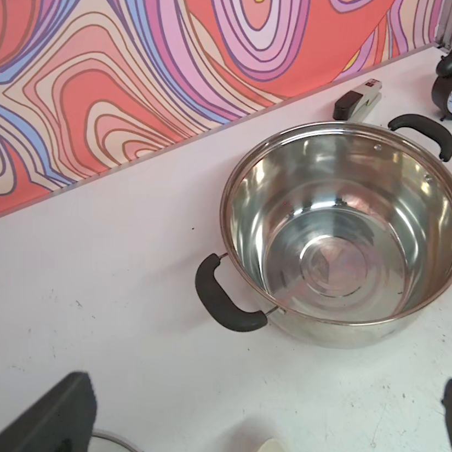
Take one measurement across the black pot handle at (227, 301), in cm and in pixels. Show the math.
Physical size ≈ 7.5 cm
Edge pixels: (199, 265), (250, 330)
Size in pixels = √((250 - 199)² + (330 - 265)²) = 83 px
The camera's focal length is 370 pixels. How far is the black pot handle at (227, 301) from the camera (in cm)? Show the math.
Distance from the camera = focal length · physical size / size in pixels = 370 · 7.5 / 83 = 33.4 cm
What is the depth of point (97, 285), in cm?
48.7
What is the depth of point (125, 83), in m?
0.592
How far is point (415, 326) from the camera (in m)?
0.422
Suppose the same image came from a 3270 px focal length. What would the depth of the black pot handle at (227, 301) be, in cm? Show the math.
Distance from the camera = focal length · physical size / size in pixels = 3270 · 7.5 / 83 = 295.5 cm
